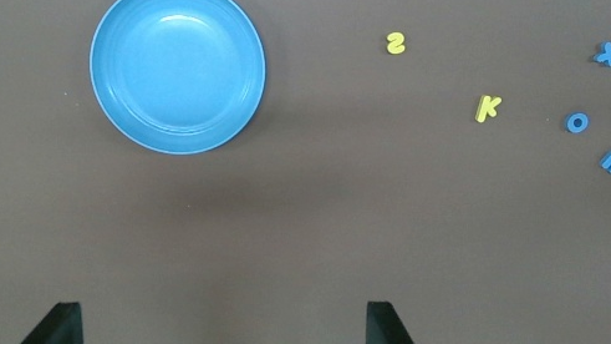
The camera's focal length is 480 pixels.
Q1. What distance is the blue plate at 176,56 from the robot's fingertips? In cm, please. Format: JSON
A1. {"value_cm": 42.8}

